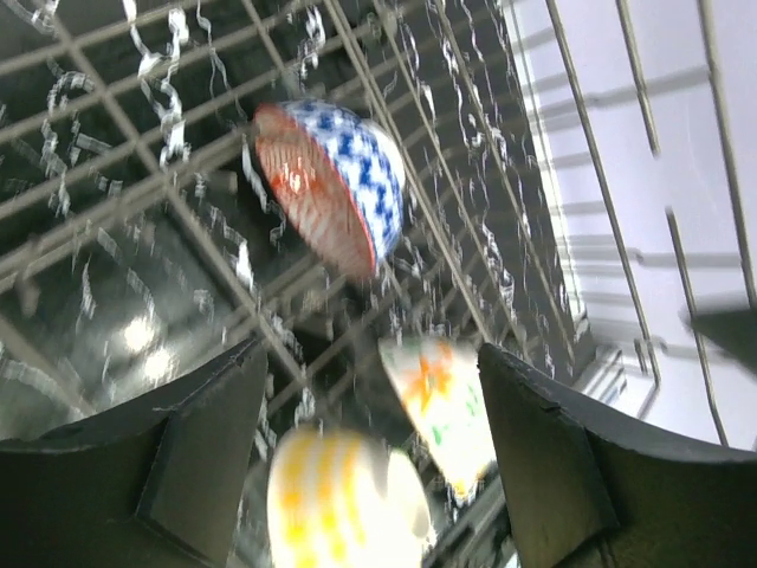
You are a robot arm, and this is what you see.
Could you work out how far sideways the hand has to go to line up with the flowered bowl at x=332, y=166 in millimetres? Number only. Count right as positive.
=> -22
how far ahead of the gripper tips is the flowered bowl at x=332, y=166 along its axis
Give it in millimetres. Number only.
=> 111
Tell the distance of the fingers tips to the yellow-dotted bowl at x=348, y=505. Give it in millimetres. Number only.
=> 125
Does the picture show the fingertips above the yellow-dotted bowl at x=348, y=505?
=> yes
